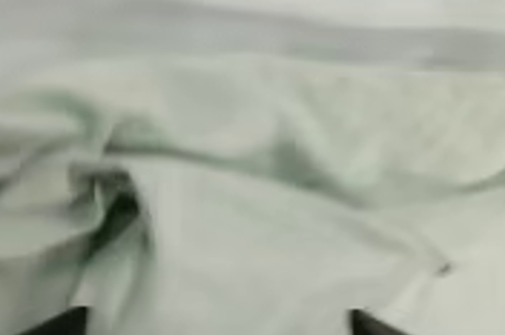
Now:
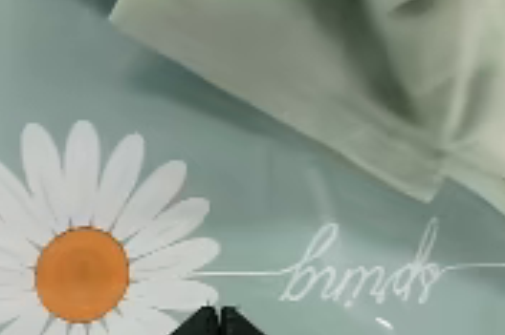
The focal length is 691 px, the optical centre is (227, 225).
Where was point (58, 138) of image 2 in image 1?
out of view
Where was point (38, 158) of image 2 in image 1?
out of view
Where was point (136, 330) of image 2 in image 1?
out of view
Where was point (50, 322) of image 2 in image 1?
out of view
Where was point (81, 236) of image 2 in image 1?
out of view
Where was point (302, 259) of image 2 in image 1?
out of view
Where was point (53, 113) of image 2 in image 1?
out of view
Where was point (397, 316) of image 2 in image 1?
out of view
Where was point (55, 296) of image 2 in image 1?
out of view
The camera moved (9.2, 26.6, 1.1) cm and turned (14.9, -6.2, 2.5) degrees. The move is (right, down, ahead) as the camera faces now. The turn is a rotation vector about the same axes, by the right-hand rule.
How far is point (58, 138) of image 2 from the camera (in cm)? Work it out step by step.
Same point in image 1: out of view, so can't triangulate
Estimated depth ≈ 26.3 cm
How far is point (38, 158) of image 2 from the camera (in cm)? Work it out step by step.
Same point in image 1: out of view, so can't triangulate
Estimated depth ≈ 26.0 cm
